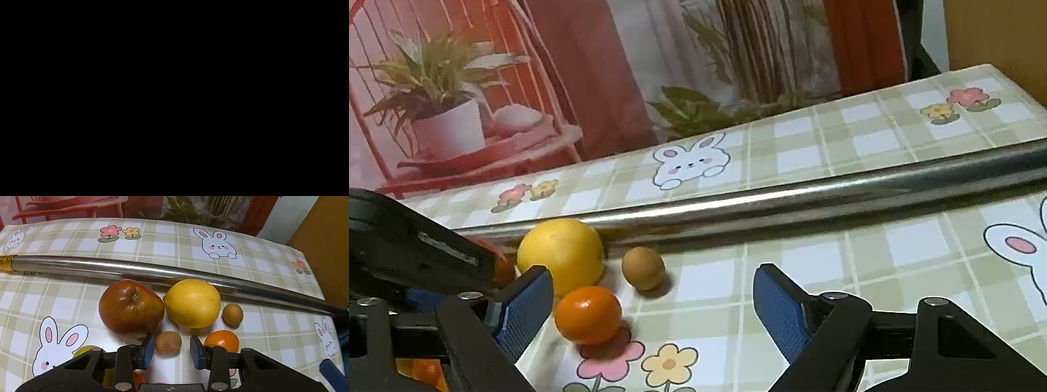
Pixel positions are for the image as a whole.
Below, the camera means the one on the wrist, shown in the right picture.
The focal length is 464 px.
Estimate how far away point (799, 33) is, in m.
0.58
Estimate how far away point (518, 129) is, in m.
0.71
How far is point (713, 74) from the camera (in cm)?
63.3
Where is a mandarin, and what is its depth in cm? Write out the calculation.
Location: (587, 313)
Opposite edges: (576, 288), (600, 345)
Size in pixels = √((600 - 576)² + (345 - 288)²) = 62 px
Physical size ≈ 3.5 cm
Depth = focal length × physical size / size in pixels = 464 × 3.5 / 62 = 26.2 cm
